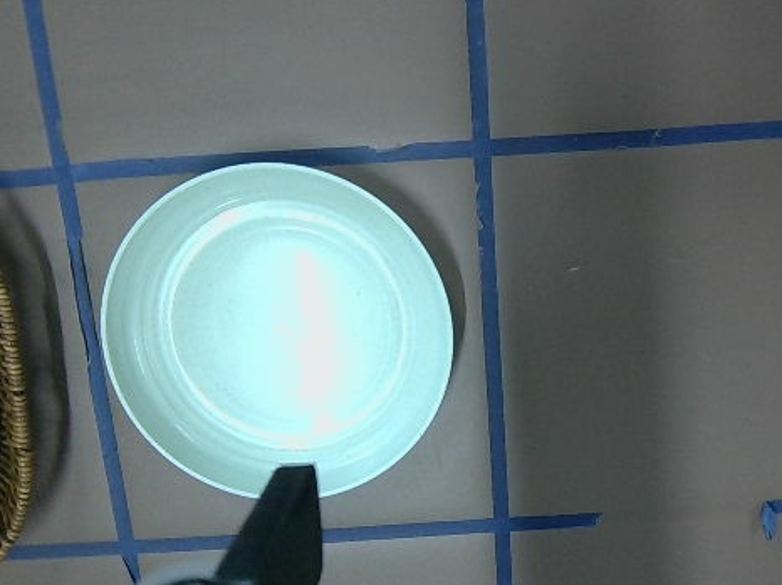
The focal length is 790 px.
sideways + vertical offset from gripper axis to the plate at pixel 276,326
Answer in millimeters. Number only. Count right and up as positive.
-148, -42

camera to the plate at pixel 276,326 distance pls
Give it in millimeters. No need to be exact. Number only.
461

